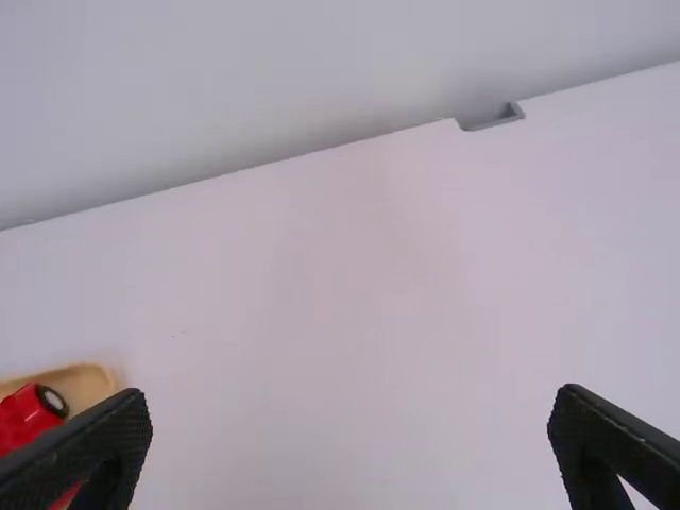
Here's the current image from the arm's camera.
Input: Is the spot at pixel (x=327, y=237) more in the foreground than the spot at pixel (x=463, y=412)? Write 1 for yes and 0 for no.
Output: 0
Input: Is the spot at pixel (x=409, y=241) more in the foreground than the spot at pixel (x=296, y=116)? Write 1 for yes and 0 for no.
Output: 1
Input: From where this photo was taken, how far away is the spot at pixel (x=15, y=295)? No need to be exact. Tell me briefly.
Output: About 15 inches from the camera.
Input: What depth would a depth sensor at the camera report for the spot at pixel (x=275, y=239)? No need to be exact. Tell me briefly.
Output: Around 15 inches.
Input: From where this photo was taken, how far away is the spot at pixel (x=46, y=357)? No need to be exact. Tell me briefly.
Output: 13 inches or so.
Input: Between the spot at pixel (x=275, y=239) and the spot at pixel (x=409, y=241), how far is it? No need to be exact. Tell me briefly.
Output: About 5 inches, straight-line.
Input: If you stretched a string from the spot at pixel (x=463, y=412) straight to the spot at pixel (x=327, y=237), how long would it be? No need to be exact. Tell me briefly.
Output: Estimated: 7 inches.
